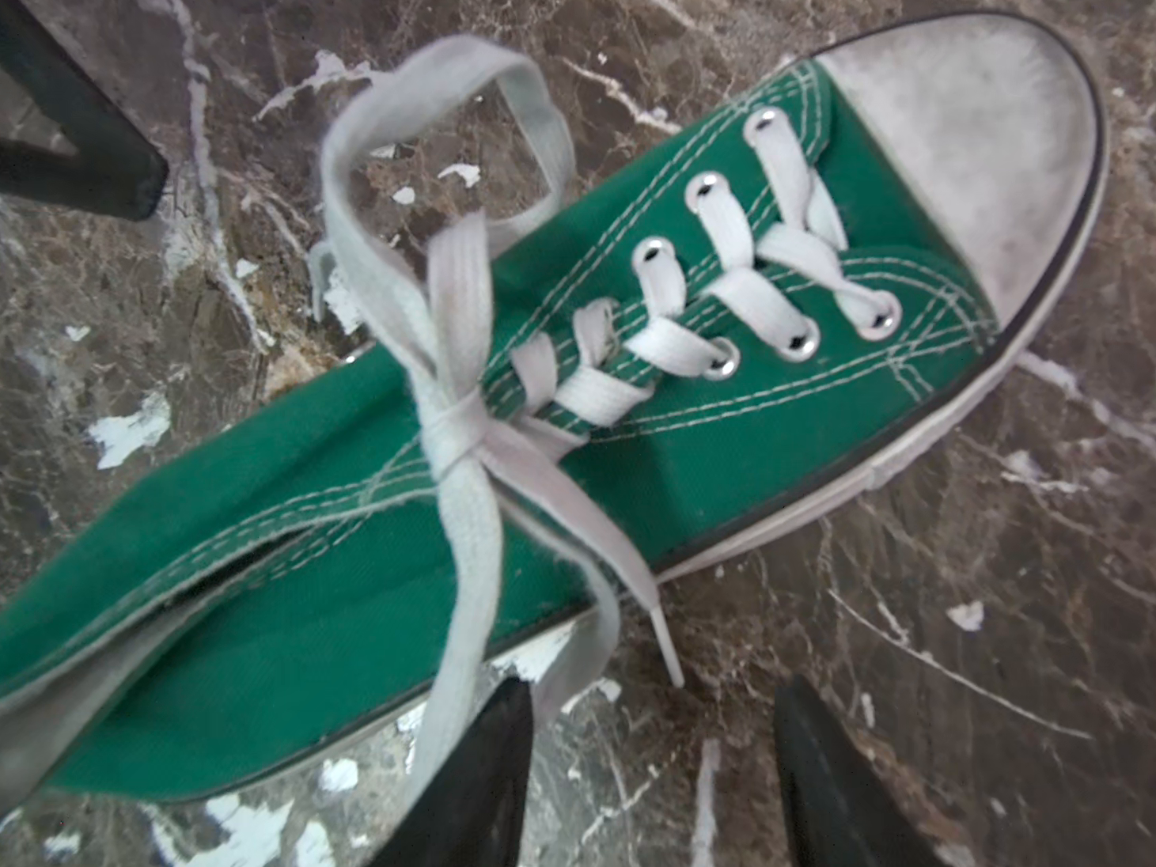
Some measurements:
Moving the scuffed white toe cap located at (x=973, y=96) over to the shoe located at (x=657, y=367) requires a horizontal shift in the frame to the left.
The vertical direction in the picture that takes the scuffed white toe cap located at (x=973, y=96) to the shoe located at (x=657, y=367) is down.
